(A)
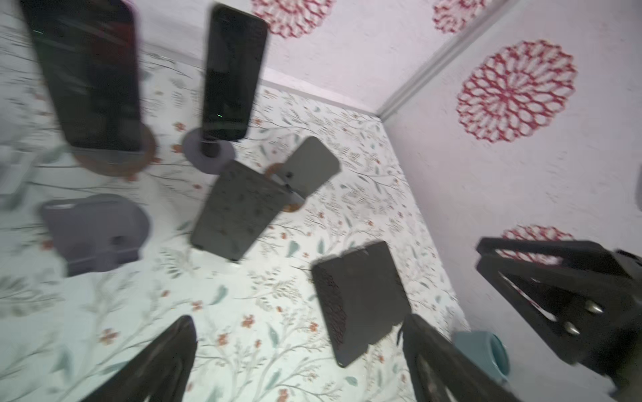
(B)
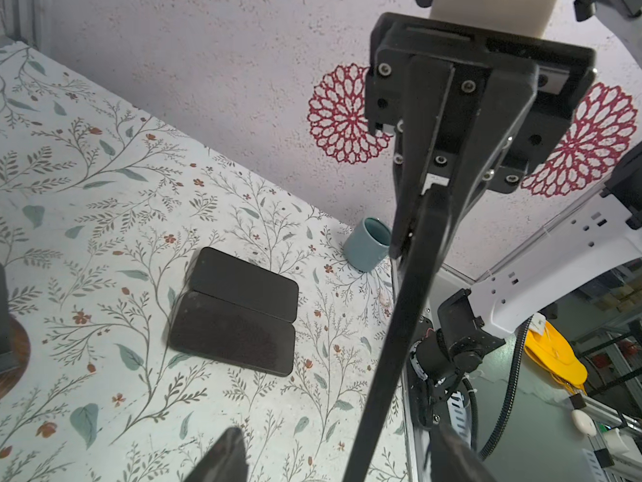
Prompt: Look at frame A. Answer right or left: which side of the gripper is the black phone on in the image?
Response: left

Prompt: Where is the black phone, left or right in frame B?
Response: left

